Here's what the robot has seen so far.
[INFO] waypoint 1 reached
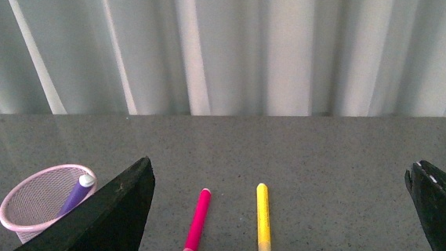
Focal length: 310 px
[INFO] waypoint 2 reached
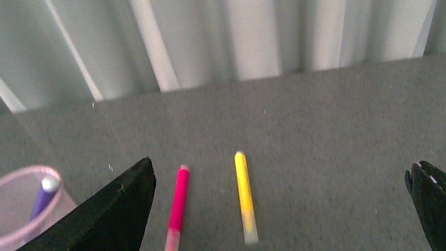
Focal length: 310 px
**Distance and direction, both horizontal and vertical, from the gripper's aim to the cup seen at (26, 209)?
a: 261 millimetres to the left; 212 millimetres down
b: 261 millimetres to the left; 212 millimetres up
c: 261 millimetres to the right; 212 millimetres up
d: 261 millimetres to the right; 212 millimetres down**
a

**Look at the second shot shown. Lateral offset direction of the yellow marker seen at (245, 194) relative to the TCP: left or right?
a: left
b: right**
a

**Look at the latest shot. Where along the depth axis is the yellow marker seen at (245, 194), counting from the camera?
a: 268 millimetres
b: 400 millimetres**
b

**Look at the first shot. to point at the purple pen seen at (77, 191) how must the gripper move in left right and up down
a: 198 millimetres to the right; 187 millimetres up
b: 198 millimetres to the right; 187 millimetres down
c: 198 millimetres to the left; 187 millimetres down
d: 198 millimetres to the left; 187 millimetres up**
c

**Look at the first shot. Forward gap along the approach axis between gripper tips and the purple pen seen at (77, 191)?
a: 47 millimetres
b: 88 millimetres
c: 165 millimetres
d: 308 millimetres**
c

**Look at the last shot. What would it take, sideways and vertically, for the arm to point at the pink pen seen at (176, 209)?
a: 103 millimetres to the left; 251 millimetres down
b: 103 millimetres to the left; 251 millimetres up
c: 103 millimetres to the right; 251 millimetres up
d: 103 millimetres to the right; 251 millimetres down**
a

